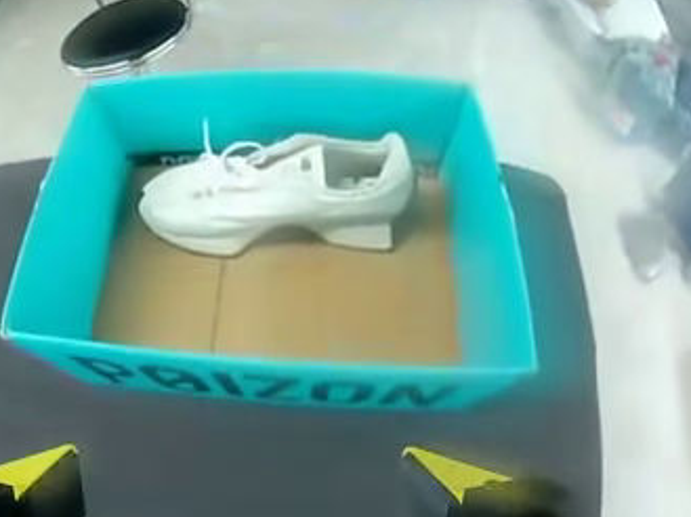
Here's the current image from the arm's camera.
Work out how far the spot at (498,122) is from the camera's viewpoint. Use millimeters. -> 1677 millimeters
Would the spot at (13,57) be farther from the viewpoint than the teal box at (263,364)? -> yep
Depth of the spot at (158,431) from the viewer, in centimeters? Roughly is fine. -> 39 centimeters
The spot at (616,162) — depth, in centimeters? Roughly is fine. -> 167 centimeters
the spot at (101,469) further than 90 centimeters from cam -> nope
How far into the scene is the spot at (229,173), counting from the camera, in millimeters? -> 414 millimeters
